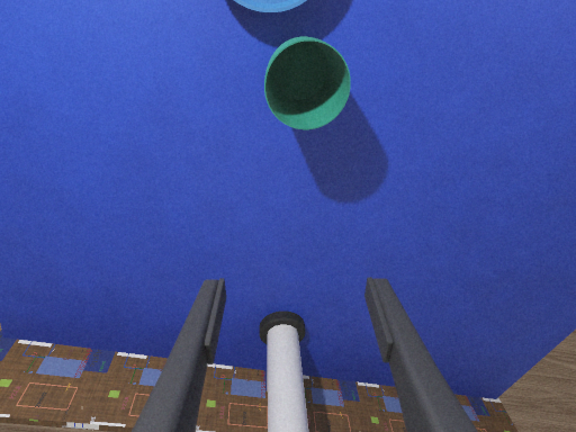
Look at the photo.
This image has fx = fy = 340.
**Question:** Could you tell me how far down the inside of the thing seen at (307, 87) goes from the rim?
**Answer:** 8.6 centimeters

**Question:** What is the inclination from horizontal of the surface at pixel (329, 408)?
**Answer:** 90 degrees

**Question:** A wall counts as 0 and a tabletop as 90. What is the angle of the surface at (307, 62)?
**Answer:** 90 degrees

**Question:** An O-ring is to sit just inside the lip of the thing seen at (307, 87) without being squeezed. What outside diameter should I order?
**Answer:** 8.4 centimeters

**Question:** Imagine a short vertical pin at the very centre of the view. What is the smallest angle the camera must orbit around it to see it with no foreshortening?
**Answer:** 56 degrees

